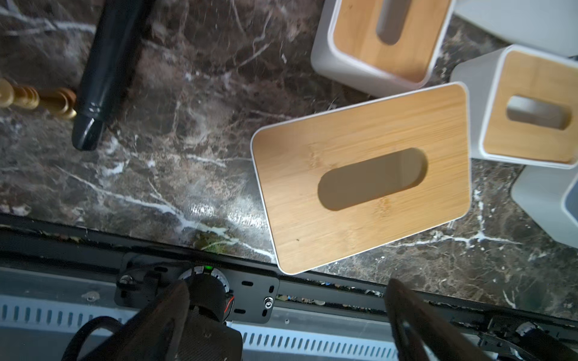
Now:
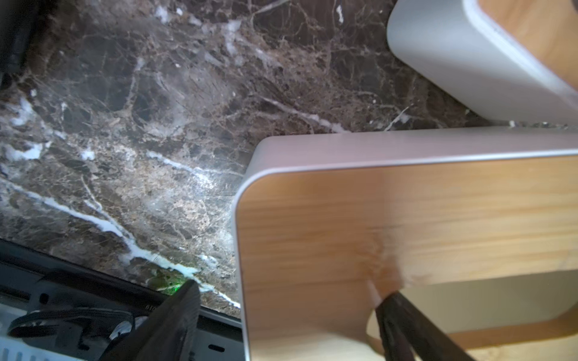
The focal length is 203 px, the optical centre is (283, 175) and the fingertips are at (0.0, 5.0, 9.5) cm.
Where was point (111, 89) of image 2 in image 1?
[163, 122]
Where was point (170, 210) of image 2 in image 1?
[204, 190]
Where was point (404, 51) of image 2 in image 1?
[322, 71]
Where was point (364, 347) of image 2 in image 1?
[317, 204]
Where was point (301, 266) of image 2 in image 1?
[280, 167]
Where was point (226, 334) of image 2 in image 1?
[252, 272]
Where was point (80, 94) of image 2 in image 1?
[145, 128]
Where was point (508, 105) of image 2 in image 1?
[380, 88]
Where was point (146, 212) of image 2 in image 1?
[189, 194]
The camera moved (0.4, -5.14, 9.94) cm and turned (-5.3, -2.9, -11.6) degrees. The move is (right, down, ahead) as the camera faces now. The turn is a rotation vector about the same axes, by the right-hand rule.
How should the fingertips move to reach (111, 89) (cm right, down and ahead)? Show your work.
Same point in image 1: (163, 122)
Lens distortion: small
Without the rotation = (163, 122) rotated by (5.3, 2.9, 11.6) degrees = (188, 81)
Parallax in x = 188 - 111 = 77 px
Pixels from centre = 188 - 283 = -95 px
Depth = (focal length * move right - pixels from centre * move ahead) / parallax = (203 * 0.4 - (-95) * 9.94) / 77 = (81.2 - (-944.3)) / 77 = 1025.5 / 77 = 13.3 cm
Right of the camera: about -11.3 cm
Down from the camera: about -5.3 cm
Offset = (right, down, depth) - fingertips = (-11.3, -5.3, 13.3) - (0.0, 5.0, 9.5) = (-11.3, -10.3, 3.8) cm
Between the fingers? no
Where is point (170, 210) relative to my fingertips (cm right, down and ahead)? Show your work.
Same point in image 1: (204, 190)
Lens distortion: small
Without the rotation = (204, 190) rotated by (5.3, 2.9, 11.6) degrees = (216, 156)
Parallax in y = 156 - 210 = -54 px
Pixels from centre = 156 - 175 = -19 px
Depth = (focal length * move down - pixels from centre * move ahead) / parallax = (203 * (-5.14) - (-19) * 9.94) / (-54) = (-1043.42 - (-188.86)) / (-54) = -854.56 / (-54) = 15.8 cm
Right of the camera = (x - centre x) * depth / focal length = (170 - 283) * 15.8 / 203 = -8.8 cm
Down from the camera = (y - centre y) * depth / focal length = (210 - 175) * 15.8 / 203 = 2.7 cm
Offset = (right, down, depth) - fingertips = (-8.8, 2.7, 15.8) - (0.0, 5.0, 9.5) = (-8.8, -2.3, 6.3) cm
Between the fingers? no
